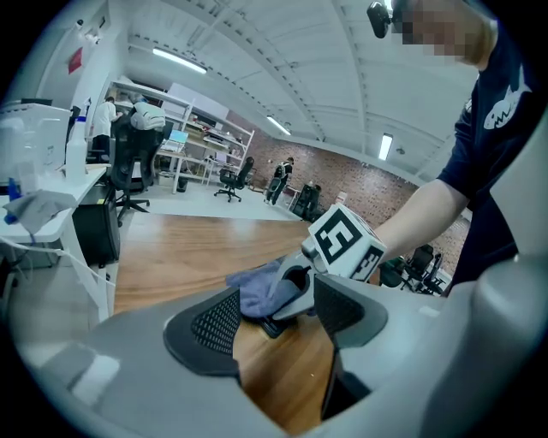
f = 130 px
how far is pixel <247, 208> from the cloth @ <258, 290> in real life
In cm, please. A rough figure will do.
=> 285 cm
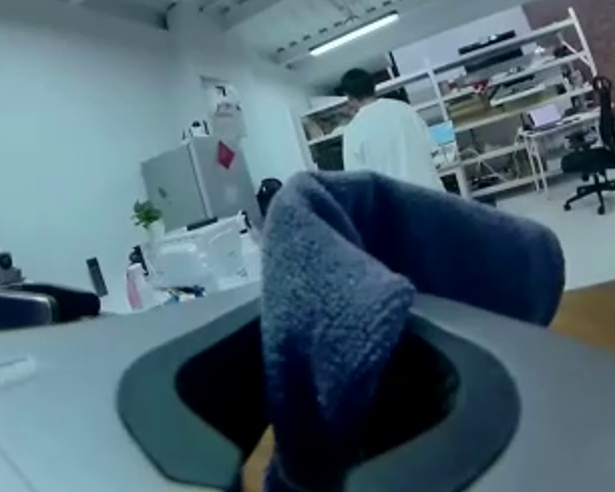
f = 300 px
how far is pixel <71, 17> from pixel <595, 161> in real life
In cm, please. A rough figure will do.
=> 424 cm
